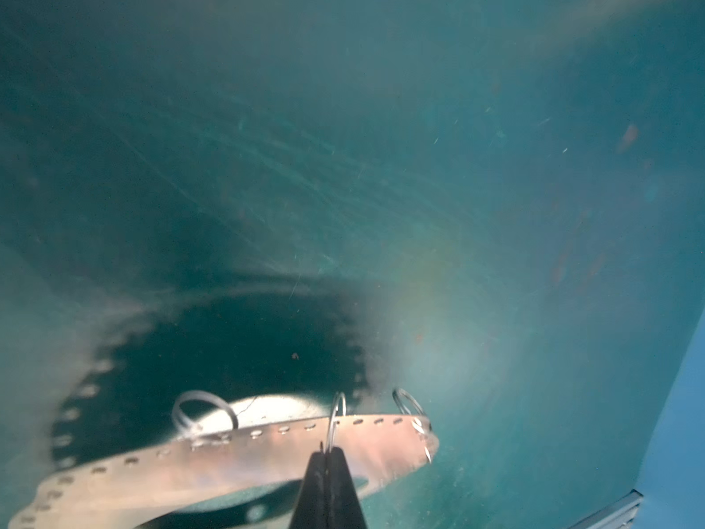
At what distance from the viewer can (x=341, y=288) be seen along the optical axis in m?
0.16

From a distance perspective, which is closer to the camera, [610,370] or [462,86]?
[462,86]

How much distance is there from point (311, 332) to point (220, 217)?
70 millimetres

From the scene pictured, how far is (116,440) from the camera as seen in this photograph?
117 millimetres

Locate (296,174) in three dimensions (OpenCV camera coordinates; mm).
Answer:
(-27, -37, 137)

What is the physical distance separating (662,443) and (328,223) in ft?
1.96

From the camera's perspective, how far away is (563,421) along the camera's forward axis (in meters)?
0.31

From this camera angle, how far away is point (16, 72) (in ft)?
0.29

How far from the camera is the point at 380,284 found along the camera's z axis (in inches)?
6.72

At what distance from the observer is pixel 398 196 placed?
0.17 metres

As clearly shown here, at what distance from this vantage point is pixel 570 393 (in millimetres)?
305

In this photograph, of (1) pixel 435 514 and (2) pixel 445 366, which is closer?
(2) pixel 445 366

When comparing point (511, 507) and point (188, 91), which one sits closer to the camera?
point (188, 91)

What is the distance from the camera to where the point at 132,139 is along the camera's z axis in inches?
4.15

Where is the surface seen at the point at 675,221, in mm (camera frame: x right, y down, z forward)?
(308, -37, 324)

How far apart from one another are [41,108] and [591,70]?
0.29 meters

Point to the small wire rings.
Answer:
(336, 422)

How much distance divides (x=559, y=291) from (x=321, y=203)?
21.9 centimetres
